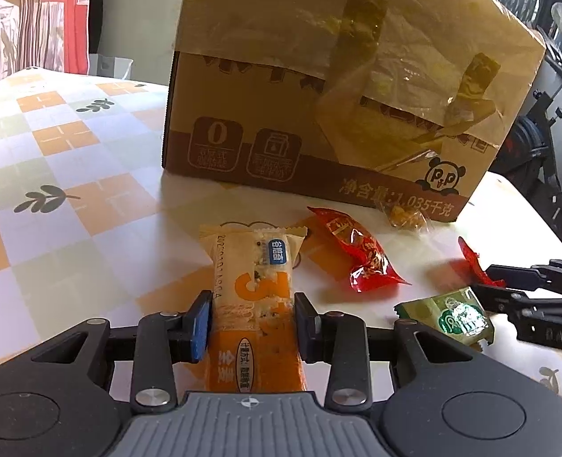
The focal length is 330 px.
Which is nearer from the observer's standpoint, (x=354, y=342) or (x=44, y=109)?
(x=354, y=342)

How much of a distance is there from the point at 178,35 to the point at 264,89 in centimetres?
6.8

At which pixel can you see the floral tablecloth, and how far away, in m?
(34, 169), 0.207 m

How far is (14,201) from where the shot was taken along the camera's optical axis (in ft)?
0.58

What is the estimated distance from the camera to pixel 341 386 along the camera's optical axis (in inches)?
2.60

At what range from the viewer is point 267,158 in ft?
0.81

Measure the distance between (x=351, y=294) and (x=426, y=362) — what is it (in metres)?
0.14

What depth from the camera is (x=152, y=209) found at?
0.21 m

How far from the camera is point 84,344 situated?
7.3cm

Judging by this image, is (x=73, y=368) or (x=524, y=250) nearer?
(x=73, y=368)

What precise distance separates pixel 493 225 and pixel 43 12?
77.8 centimetres

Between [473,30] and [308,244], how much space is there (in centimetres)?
20.6

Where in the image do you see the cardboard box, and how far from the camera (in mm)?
(323, 98), 216 mm

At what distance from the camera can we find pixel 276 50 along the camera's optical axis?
0.19 metres

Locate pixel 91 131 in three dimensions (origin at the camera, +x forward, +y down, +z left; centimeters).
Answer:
(26.8, -9.1, 17.7)

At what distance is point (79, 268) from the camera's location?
161 mm

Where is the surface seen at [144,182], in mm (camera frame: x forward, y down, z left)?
(234, -35, 102)

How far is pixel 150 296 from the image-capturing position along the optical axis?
165 millimetres

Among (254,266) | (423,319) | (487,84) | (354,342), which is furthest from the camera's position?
(487,84)
